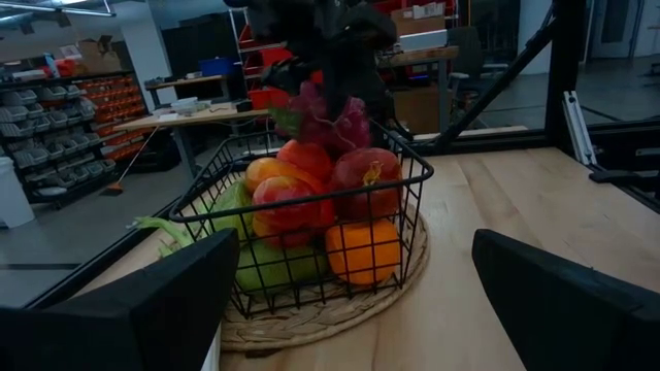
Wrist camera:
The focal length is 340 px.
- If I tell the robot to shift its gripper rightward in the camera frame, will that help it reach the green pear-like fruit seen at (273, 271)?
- No.
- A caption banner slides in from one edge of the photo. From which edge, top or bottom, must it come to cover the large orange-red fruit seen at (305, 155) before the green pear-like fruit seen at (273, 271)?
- Top.
